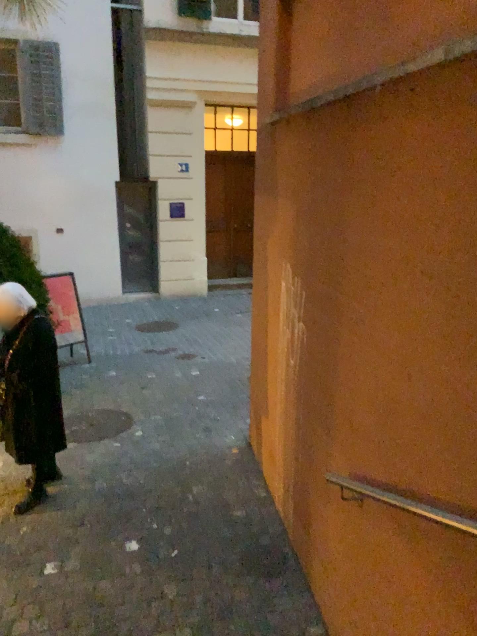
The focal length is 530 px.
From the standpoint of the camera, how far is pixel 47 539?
3.22 meters

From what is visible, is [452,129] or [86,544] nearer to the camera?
[452,129]

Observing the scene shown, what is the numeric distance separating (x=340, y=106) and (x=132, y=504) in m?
2.79

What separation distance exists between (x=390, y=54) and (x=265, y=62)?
5.84 ft

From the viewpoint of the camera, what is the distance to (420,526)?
5.45 ft

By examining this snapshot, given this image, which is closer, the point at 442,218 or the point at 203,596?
the point at 442,218

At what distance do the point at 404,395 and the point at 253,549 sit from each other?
73.4 inches

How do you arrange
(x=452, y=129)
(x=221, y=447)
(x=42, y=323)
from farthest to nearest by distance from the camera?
(x=221, y=447), (x=42, y=323), (x=452, y=129)

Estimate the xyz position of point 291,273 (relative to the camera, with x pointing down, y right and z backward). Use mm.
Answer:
(-212, 299, -2980)

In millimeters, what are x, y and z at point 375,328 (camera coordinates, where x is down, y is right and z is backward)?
(62, 507, -1950)

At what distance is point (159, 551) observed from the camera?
3125mm

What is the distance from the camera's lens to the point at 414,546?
5.55 ft

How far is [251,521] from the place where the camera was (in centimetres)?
340

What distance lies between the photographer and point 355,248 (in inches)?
82.8

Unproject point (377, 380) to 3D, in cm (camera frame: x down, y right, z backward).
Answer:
(25, 51, -194)

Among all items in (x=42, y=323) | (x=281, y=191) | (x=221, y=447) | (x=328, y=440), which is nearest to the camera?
(x=328, y=440)

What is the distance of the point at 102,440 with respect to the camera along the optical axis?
4.43 meters

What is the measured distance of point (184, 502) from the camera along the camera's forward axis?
3.60 metres

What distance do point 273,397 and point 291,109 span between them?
1777 mm

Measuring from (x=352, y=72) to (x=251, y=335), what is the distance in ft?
7.15

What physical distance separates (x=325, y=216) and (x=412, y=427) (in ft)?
3.57

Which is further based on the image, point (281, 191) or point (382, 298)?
point (281, 191)

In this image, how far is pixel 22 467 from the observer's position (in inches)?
153
